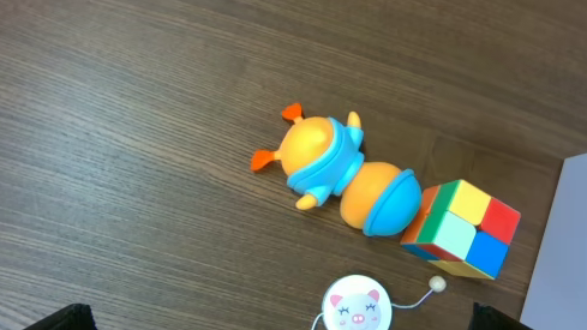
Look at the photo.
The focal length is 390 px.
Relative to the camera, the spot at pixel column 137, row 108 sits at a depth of 28.6 centimeters.
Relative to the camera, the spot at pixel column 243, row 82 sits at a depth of 30.4 centimeters.
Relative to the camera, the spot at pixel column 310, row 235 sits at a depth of 28.7 centimeters.
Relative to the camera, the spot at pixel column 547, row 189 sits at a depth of 33.0 centimeters.
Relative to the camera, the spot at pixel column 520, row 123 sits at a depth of 33.9 centimeters.
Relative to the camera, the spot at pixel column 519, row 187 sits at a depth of 32.5 centimeters.
